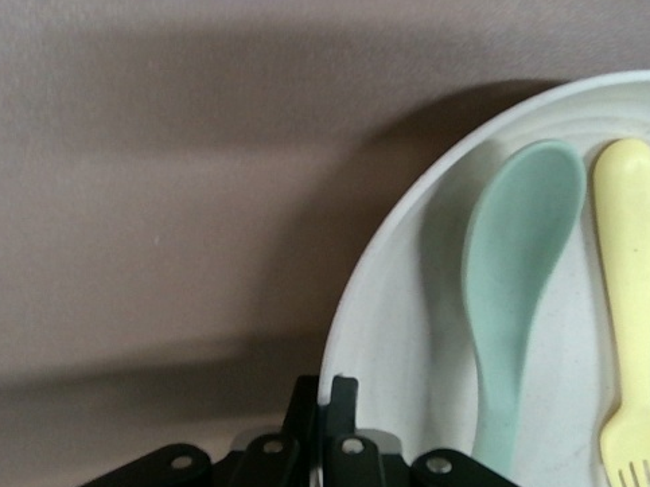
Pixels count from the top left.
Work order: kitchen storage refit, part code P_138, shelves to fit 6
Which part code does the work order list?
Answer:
P_138
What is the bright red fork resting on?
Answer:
The fork is yellow, not red; it rests on a plate.
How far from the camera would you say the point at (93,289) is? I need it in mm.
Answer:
147 millimeters
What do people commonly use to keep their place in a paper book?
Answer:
A bookmark
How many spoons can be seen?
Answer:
One
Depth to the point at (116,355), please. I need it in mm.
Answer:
154 millimeters
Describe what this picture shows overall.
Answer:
A pale round plate sits on a plain brownish-grey surface, with a light green spoon and a yellow fork lying on it. Black gripper fingers reach in from the bottom and meet at the plate's rim, and soft shadows fall across the surface.
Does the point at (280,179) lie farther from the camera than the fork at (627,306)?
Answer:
no
